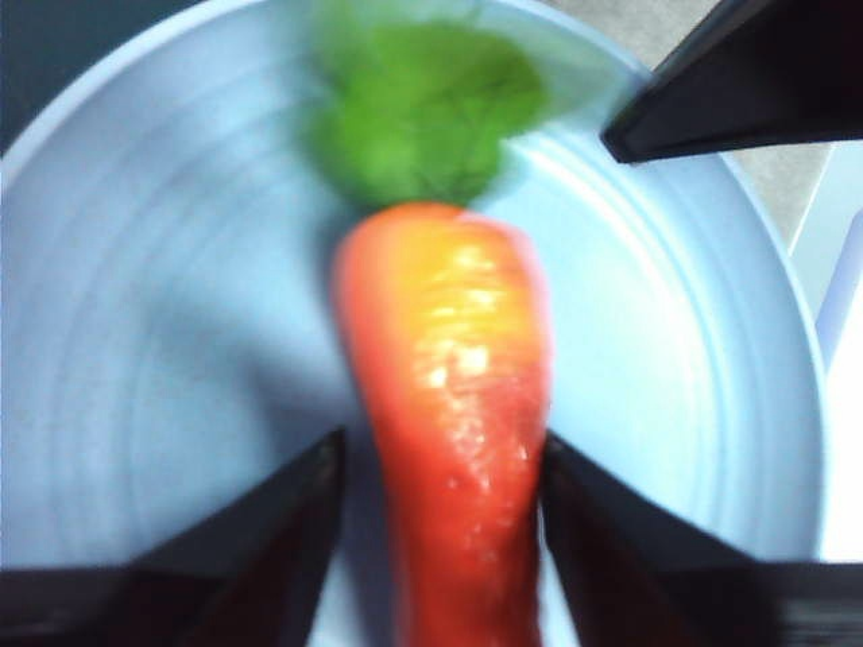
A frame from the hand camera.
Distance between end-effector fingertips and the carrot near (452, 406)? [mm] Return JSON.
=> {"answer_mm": 19}
